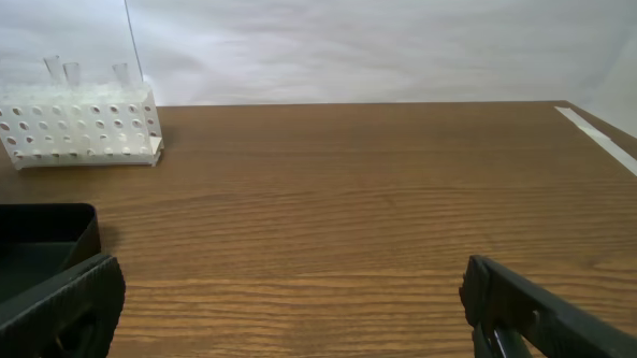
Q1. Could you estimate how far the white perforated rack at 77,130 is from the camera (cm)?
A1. about 42.4 cm

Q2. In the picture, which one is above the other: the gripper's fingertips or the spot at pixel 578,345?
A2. the gripper's fingertips

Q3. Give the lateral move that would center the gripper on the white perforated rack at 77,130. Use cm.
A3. left: 28.2 cm

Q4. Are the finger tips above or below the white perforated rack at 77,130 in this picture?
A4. below

